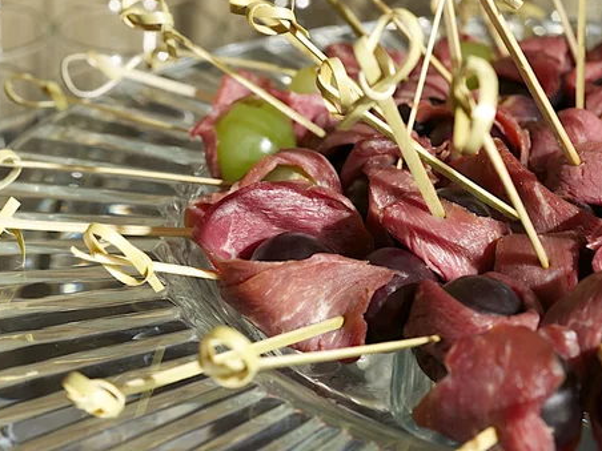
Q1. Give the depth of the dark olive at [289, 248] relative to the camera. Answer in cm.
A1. 38.3 centimetres

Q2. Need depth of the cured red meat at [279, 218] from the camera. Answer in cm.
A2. 39.8 centimetres

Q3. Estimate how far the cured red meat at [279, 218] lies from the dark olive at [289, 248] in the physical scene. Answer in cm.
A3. 1.6 centimetres

